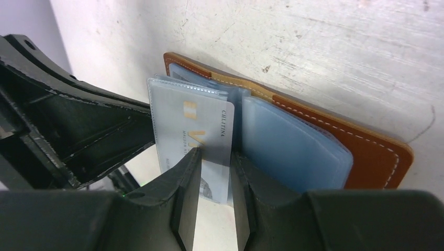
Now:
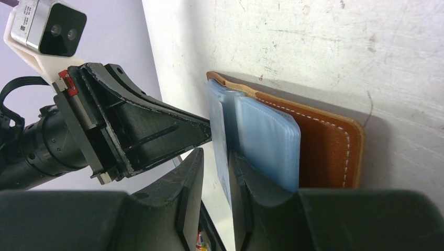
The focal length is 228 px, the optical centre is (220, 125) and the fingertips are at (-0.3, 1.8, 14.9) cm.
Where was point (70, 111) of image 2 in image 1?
out of view
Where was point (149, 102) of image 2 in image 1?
[89, 92]
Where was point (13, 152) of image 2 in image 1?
out of view
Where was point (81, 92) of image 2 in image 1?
out of view
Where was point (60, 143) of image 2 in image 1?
out of view
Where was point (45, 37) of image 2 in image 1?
out of view
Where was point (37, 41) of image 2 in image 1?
out of view
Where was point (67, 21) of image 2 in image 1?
out of view
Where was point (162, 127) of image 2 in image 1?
[112, 124]
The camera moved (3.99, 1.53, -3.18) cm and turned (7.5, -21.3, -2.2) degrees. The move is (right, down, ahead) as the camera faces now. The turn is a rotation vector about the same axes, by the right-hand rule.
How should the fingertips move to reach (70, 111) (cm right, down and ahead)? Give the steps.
In image 1: out of view, so can't triangulate
Depth by eye ≈ 17.6 cm
Right of the camera = (x − centre x) × depth ÷ focal length = (70 − 220) × 17.6 ÷ 228 = -11.6 cm
Down from the camera = (y − centre y) × depth ÷ focal length = (111 − 125) × 17.6 ÷ 228 = -1.1 cm
Offset = (right, down, depth) − fingertips = (-11.6, -1.1, 17.6) − (-0.3, 1.8, 14.9) = (-11.3, -2.9, 2.7) cm
Is that point where the fingertips would close? no
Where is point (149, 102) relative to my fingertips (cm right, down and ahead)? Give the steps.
In image 1: (89, 92)
Lens distortion: small
Corrected for the turn = (89, 92) rotated by (-7.5, 21.3, 2.2) degrees = (187, 122)
Disparity in x = 187 − 149 = 38 px
Pixels from centre = 187 − 220 = -33 px
Depth = (focal length × move right − pixels from centre × move ahead) ÷ disparity = (228 × 3.99 − (-33) × (-3.18)) ÷ 38 = (909.72 − 104.94) ÷ 38 = 804.78 ÷ 38 = 21.2 cm
Right of the camera = (x − centre x) × depth ÷ focal length = (149 − 220) × 21.2 ÷ 228 = -6.6 cm
Down from the camera = (y − centre y) × depth ÷ focal length = (102 − 125) × 21.2 ÷ 228 = -2.1 cm
Offset = (right, down, depth) − fingertips = (-6.6, -2.1, 21.2) − (-0.3, 1.8, 14.9) = (-6.3, -3.9, 6.3) cm
Is that point where the fingertips would close? no
